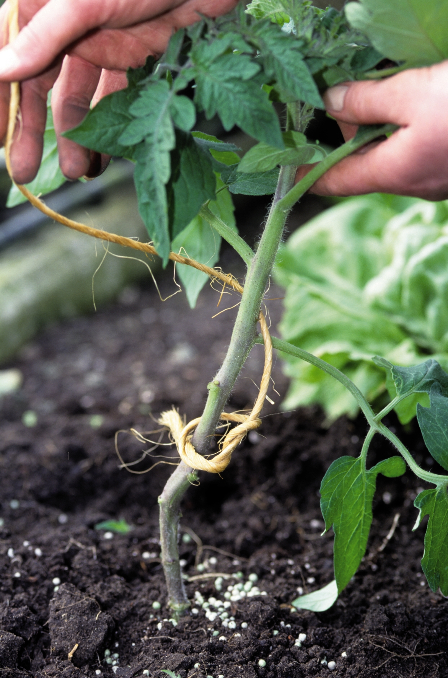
Prompt: At what distance from the camera does the serrated leaf at <155, 184> appear, in mm? Leave out the unit.
Response: 404

Prompt: the camera and the point at <351, 466> less than 700 mm apart? True or false?
Response: True.

Prompt: Let me know the depth of the hairy stem at <244, 348>. Report lengths in mm. Leave out the unit.
Response: 479

Prompt: Range to the point at <132, 552>, in mm? Leave out the unit.
Response: 622

Prompt: Of the point at <205, 435> and the point at <158, 210>, is the latter farther from the camera? True or false?
Response: False.

Prompt: Length of the straight line joining the serrated leaf at <155, 184> and the hairy stem at <244, 348>, in mm? Leave out the unit.
Response: 115

